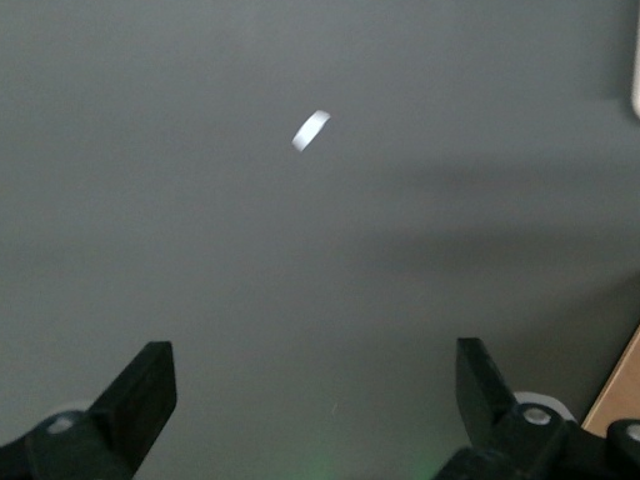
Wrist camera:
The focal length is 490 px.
What's the left-right and up-down distance between where the gripper is pointing and the small white scrap? Report lengths in centimeters. Number only. Positive means right and down.

-2.8, -5.3

Need depth of the small white scrap from the camera. Report lengths in centimeters. Number only.

54.2

